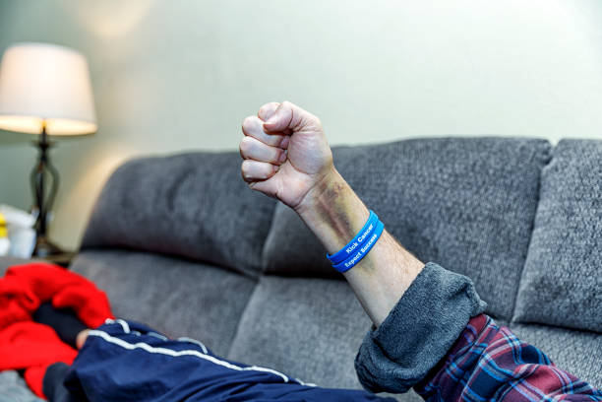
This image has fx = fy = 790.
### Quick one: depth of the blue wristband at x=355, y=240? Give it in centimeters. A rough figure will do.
around 82 cm

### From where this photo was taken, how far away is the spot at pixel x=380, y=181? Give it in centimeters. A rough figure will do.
around 104 cm

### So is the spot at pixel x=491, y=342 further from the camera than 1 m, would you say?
no

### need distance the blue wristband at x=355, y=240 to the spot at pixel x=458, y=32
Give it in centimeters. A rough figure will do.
around 53 cm

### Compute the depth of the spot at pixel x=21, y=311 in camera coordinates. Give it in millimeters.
around 1225 mm

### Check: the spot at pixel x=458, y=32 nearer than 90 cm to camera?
no

